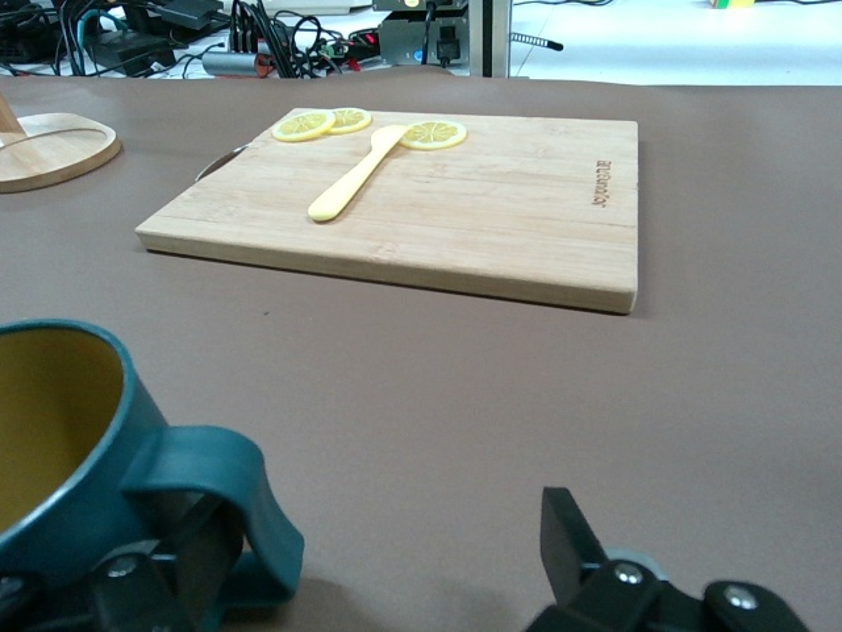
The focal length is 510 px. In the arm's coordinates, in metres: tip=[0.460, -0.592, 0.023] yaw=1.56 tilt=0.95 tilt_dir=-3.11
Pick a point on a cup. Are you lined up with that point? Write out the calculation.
Cup: at (59, 456)
Going straight down, the gripper lands at: (403, 558)
Gap right in the picture ≈ -0.112 m
Gap up in the picture ≈ 0.017 m
Picture right, in the arm's axes = (cos(yaw), sin(yaw)) = (cos(1.56), sin(1.56)) = (0.011, 1.000)
Picture up, in the arm's axes = (-sin(yaw), cos(yaw)) = (-1.000, 0.011)
Move = gap right · picture right + gap up · picture up = -0.112 · (0.011, 1.000) + 0.017 · (-1.000, 0.011) = (-0.018, -0.112) m
Target = tip + move = (0.460, -0.592) + (-0.018, -0.112) = (0.442, -0.704) m
Length of the move = √((-0.018)² + (-0.112)²) = 0.113 m
Lined up (within 0.02 m)? 0.113 ≥ 0.02, so no
